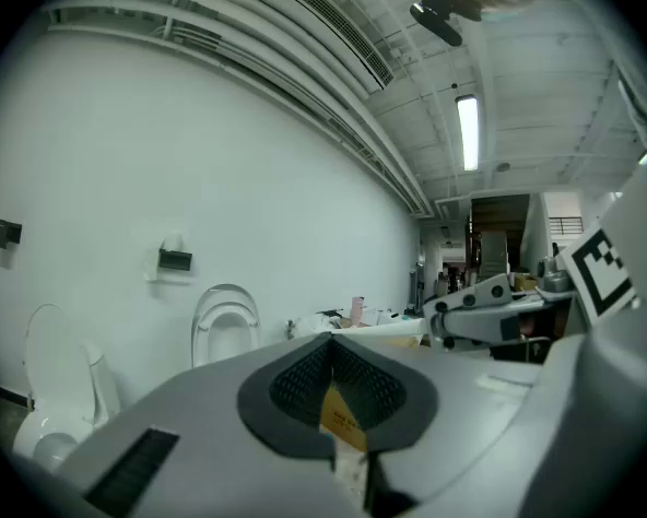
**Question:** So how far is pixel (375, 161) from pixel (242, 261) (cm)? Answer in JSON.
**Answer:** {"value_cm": 214.6}

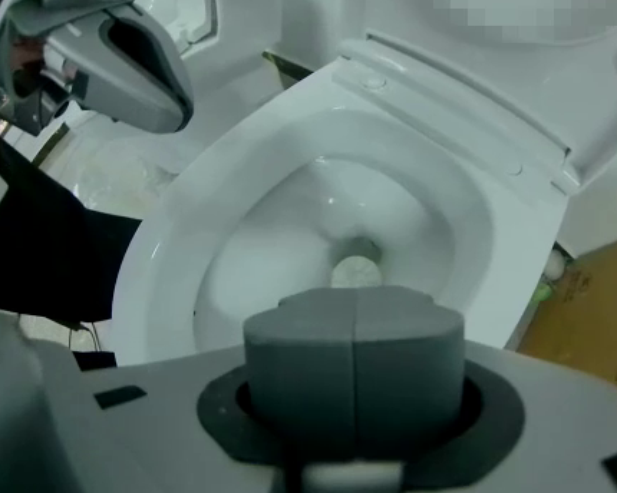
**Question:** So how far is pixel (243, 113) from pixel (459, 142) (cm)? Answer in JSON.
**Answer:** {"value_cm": 79.7}

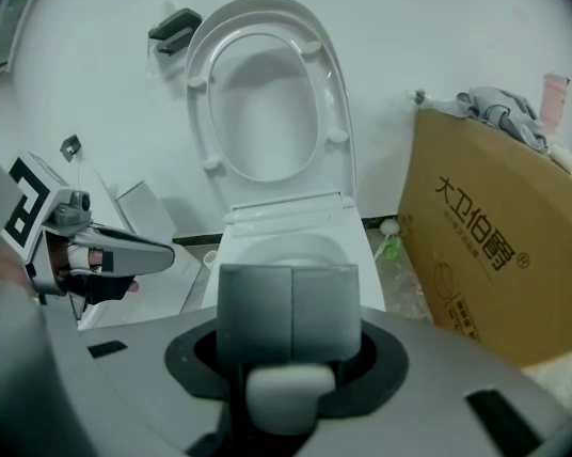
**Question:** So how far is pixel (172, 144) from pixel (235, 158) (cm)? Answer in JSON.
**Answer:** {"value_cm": 51.3}

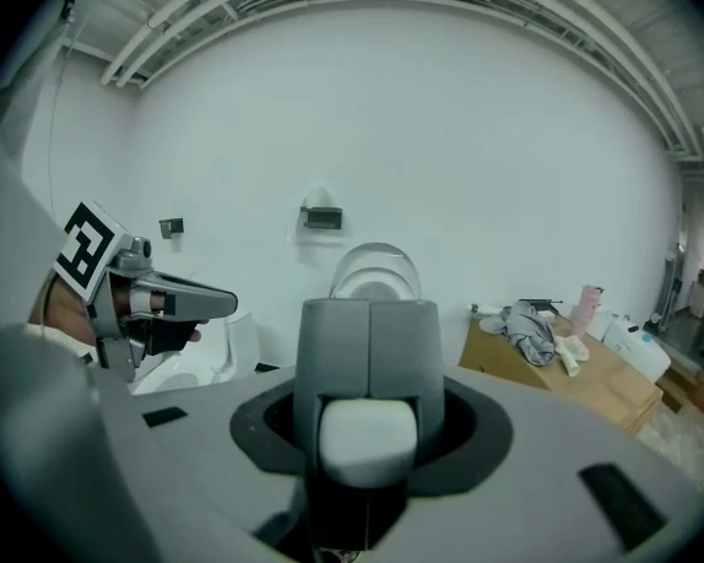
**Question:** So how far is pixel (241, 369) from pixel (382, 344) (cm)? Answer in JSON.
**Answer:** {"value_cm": 102.4}

